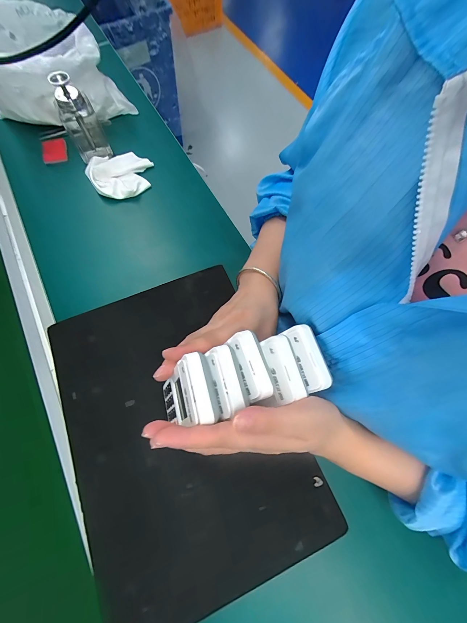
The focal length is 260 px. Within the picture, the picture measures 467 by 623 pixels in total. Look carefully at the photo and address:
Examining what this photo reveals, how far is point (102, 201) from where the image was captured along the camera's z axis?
43.6 cm

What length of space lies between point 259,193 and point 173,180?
0.566 feet

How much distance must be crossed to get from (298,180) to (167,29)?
122.3cm

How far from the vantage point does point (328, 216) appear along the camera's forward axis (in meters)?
0.227

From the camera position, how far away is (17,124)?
0.486 m

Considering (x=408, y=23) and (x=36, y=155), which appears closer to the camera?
(x=408, y=23)

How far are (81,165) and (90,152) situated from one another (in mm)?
28

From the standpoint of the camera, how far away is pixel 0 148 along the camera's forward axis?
454 millimetres

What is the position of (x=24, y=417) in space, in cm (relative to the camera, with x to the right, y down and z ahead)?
(-52.2, 26.4, 65.7)

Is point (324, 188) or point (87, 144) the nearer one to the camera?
point (324, 188)

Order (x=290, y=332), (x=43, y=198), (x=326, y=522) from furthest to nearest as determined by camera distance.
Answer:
(x=43, y=198)
(x=326, y=522)
(x=290, y=332)

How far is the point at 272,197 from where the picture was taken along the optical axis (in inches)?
14.60

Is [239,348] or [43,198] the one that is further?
[43,198]

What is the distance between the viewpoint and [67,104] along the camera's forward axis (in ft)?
1.256

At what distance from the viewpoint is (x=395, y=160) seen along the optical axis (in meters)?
0.182

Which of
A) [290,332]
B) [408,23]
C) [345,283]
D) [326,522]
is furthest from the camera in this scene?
[326,522]

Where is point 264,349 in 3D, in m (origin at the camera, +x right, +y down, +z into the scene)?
(0.028, 0.035, 0.242)

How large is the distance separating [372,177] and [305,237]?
0.069 meters

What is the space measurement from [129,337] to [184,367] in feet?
0.518

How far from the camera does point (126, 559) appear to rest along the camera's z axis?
26.0cm

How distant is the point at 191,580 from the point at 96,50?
748 mm

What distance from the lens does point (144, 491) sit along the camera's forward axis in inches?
11.26

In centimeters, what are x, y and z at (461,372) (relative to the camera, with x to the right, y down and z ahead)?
(13.7, 3.7, 15.9)
